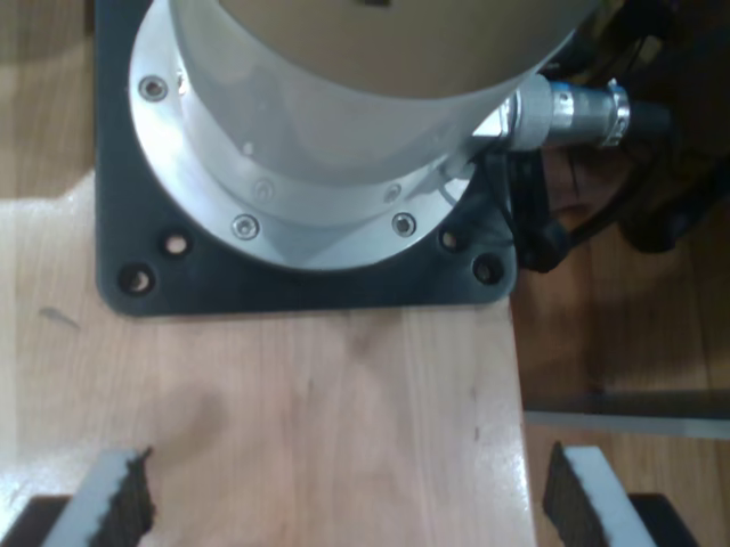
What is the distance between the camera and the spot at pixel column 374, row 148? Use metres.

Estimated at 0.135 m.

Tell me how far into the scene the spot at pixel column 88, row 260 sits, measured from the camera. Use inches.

9.0 in, roughly.

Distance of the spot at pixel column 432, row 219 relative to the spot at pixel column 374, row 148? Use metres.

Approximately 0.101 m.

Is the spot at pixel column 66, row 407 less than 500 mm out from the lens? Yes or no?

yes

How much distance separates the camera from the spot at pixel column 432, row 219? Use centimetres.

Depth: 23.4 cm.

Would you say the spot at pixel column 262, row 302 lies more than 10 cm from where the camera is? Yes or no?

yes

